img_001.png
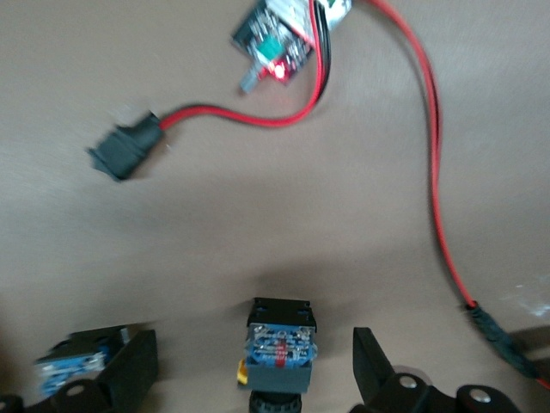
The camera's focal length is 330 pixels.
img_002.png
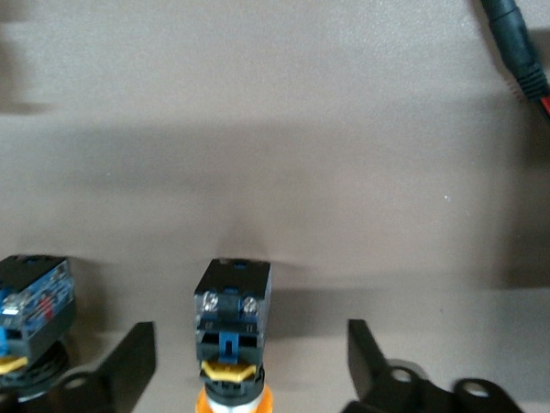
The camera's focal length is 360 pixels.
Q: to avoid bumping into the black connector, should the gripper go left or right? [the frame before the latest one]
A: right
